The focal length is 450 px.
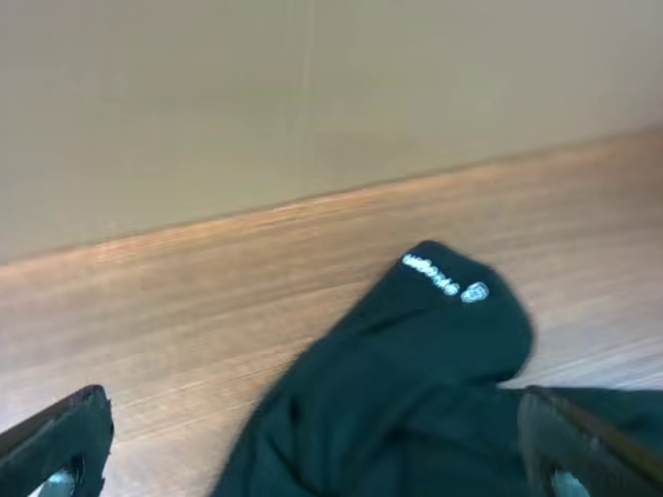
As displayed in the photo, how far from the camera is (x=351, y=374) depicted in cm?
30.8

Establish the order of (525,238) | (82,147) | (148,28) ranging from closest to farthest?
1. (148,28)
2. (82,147)
3. (525,238)

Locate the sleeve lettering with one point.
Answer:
(442, 276)

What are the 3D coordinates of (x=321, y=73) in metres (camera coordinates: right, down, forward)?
(-0.007, -0.122, 0.312)

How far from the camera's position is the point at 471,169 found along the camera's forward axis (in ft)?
1.515

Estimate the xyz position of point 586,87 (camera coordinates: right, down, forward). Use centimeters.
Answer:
(23.8, -15.0, 42.2)

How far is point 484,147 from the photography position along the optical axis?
1.466 ft

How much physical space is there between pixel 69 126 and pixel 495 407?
340mm

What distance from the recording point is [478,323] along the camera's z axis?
13.20 inches

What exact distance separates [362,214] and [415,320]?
0.402ft

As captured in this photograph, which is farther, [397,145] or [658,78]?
[658,78]

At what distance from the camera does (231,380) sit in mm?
322

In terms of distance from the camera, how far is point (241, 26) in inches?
10.46

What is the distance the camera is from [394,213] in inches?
16.55

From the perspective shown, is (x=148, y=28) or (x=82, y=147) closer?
(x=148, y=28)

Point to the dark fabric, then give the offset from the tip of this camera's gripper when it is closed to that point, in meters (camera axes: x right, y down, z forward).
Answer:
[401,387], offset (0.051, 0.059, 0.207)

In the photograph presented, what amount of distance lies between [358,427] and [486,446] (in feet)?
0.296

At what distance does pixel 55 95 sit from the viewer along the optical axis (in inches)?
10.32
